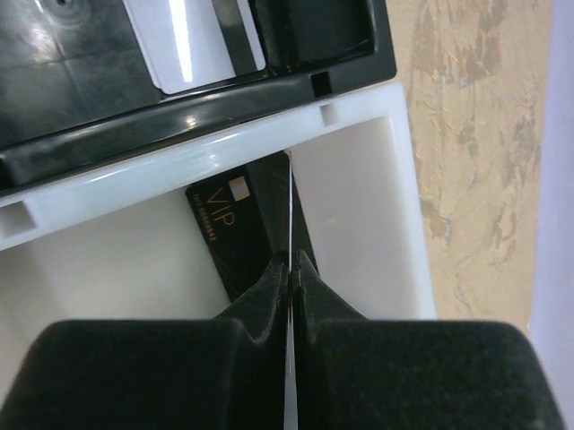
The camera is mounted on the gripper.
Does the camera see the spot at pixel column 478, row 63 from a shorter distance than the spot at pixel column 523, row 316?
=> yes
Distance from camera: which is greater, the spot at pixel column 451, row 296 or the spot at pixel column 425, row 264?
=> The spot at pixel column 451, row 296 lies farther out.
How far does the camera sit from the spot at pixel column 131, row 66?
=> Somewhere near 14.8 centimetres.
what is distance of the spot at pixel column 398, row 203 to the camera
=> The spot at pixel column 398, row 203 sits about 13.7 centimetres away.
